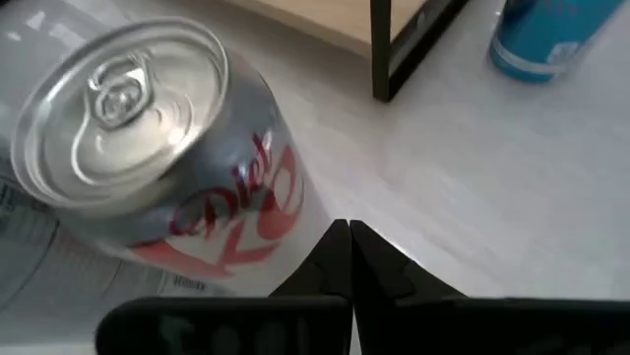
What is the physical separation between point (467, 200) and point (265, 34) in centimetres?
20.2

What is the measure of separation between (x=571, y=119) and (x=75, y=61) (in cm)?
24.6

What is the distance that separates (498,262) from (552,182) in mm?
56

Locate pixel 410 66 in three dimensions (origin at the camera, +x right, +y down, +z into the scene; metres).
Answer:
(0.062, -0.076, 0.220)

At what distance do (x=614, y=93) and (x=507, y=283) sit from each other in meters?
0.137

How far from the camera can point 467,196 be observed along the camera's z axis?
0.588 feet

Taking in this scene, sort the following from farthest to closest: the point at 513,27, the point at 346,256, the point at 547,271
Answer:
the point at 513,27 → the point at 547,271 → the point at 346,256

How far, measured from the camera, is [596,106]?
19.0 centimetres

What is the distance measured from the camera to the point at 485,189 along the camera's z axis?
0.588 ft

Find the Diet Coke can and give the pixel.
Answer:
[157, 128]

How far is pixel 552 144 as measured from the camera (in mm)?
184

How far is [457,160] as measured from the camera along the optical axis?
0.622ft

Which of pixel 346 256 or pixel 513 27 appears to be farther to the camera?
pixel 513 27

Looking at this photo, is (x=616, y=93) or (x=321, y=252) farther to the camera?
(x=616, y=93)

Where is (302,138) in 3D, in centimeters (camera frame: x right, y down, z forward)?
(-1.2, -2.6, 21.4)

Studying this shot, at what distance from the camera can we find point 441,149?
0.638ft

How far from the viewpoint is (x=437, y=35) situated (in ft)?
0.760

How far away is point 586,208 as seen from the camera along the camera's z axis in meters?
0.166
